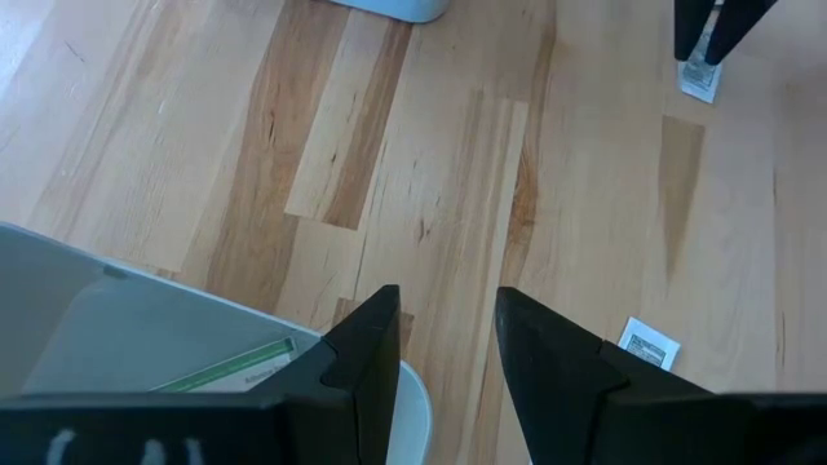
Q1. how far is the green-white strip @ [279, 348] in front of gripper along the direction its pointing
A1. 9 cm

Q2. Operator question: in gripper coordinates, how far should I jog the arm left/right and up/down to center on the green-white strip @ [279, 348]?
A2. Left: 8 cm; down: 8 cm

